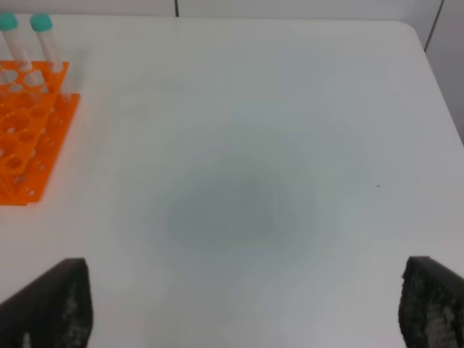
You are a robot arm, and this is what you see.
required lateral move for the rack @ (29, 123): left
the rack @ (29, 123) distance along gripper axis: 33.2 cm
